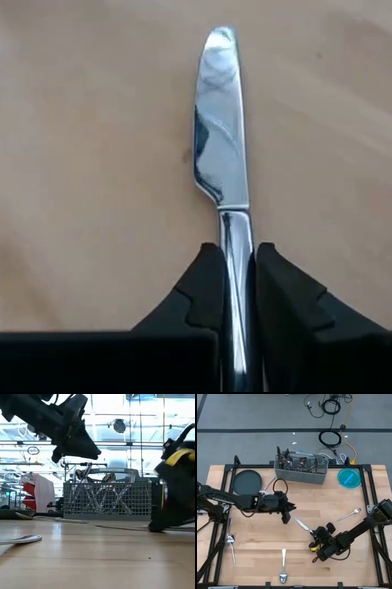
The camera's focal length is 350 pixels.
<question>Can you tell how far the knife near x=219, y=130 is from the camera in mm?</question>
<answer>135</answer>
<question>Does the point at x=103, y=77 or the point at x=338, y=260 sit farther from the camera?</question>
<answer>point at x=103, y=77</answer>
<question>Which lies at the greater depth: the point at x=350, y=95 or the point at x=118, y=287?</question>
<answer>point at x=350, y=95</answer>
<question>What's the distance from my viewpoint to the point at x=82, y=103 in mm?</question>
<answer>157</answer>
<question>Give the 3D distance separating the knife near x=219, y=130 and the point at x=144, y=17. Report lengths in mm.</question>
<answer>94</answer>
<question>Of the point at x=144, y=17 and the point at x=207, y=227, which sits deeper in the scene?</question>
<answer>point at x=144, y=17</answer>
